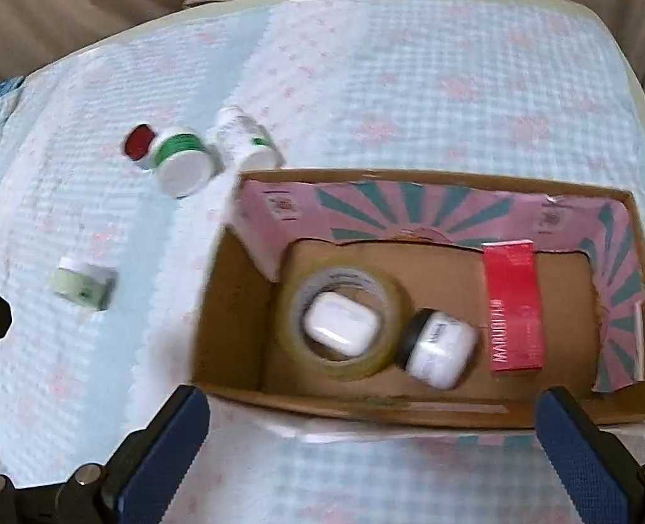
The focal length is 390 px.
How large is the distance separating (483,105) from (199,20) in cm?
64.0

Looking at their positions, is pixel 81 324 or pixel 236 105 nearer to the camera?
pixel 81 324

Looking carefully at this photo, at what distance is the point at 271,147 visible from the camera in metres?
0.440

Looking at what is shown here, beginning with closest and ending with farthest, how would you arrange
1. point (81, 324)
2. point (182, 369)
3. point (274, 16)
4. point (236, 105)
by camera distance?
point (182, 369) → point (81, 324) → point (236, 105) → point (274, 16)

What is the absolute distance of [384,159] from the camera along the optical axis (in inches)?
16.40

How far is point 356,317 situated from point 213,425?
0.557ft

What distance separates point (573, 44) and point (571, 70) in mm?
78

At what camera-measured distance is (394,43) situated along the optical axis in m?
0.508

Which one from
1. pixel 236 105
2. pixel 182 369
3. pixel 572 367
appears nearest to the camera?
pixel 572 367

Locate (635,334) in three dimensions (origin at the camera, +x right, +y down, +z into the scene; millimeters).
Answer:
(223, 51, 206)

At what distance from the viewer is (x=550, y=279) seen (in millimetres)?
312

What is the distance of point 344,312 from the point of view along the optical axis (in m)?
0.332

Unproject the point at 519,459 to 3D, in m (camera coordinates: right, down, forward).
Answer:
(0.160, 0.165, 0.258)

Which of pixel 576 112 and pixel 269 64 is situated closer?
pixel 576 112

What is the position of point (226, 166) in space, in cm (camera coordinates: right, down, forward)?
(-12.4, -12.1, 47.2)

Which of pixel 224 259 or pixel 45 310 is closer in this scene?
pixel 224 259

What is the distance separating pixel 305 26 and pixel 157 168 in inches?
14.47

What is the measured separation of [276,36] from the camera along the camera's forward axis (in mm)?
583

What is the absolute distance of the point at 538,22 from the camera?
1.546ft

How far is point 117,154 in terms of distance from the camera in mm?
548

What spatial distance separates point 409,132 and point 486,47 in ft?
0.717

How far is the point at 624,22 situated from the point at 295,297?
0.917m

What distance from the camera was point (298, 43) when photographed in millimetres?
559
